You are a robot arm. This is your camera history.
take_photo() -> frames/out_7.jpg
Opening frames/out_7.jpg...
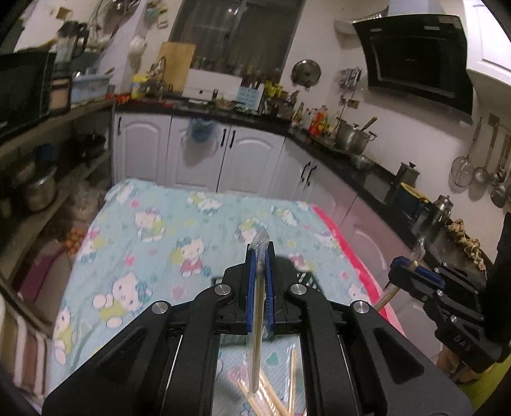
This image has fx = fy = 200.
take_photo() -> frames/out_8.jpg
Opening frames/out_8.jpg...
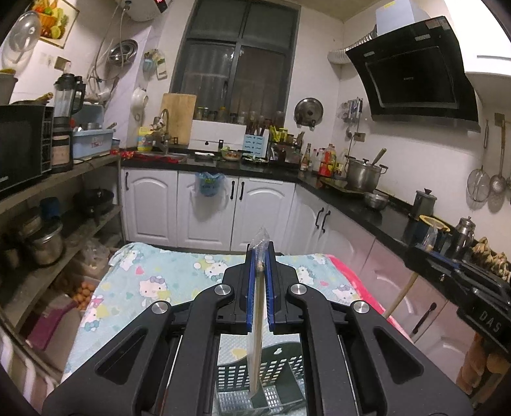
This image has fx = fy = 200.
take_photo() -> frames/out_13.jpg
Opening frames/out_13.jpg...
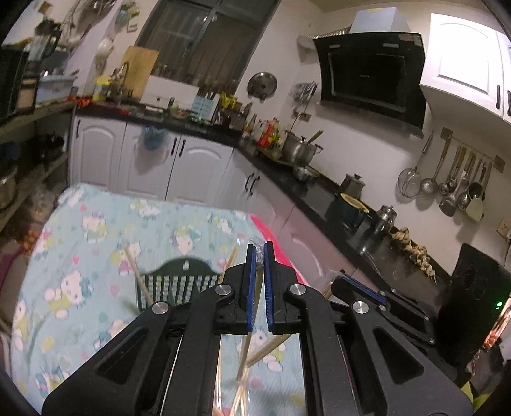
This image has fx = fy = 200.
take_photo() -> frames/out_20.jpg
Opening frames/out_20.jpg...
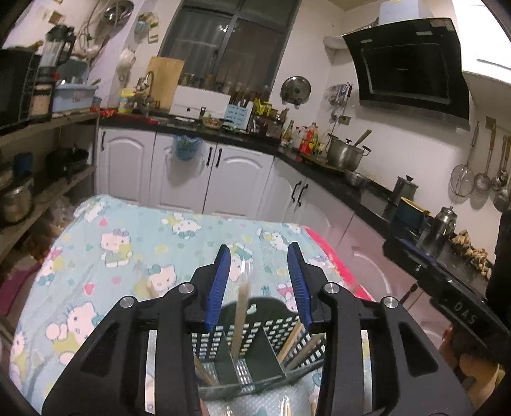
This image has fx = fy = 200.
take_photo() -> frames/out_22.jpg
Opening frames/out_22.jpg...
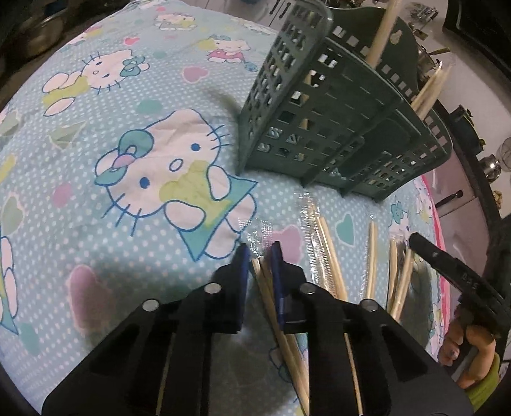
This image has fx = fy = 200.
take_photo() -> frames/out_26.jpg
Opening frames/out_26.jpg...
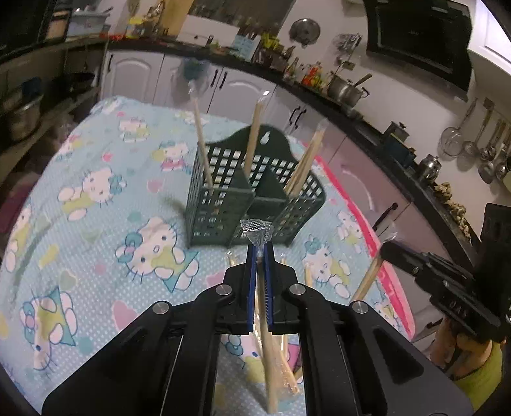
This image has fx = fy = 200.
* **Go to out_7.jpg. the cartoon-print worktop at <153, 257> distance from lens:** 40 cm
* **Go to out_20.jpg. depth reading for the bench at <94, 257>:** 31 cm
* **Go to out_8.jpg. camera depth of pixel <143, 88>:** 134 cm
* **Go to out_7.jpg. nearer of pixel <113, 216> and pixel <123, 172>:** Pixel <113, 216>
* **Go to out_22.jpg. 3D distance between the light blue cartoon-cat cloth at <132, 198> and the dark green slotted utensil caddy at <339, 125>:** 13 cm
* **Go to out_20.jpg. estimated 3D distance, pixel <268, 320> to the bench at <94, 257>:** 37 cm
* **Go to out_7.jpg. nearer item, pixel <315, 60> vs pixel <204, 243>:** Pixel <204, 243>
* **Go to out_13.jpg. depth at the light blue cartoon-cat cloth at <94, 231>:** 42 cm
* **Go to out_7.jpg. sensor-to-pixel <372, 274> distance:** 62 cm
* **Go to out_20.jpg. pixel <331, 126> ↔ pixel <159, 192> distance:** 154 cm
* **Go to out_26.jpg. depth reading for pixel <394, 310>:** 31 cm
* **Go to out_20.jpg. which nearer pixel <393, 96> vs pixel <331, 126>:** Pixel <393, 96>
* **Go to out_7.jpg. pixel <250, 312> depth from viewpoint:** 7 cm
